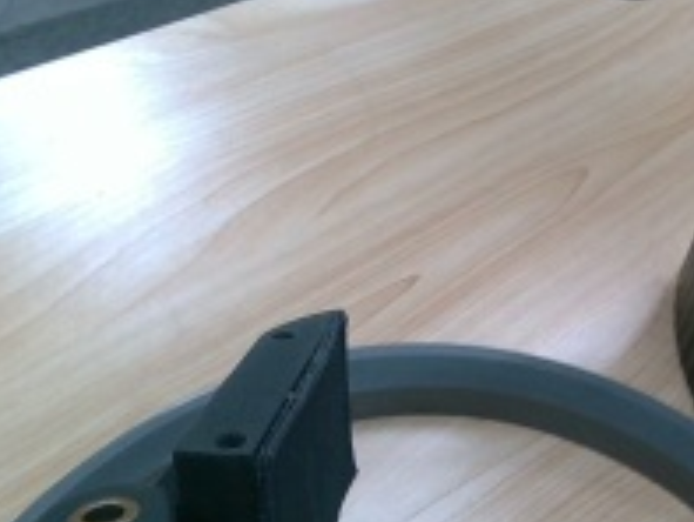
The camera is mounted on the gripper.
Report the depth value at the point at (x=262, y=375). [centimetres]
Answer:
8.6 cm
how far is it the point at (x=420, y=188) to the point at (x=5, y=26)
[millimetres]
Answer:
1472 mm
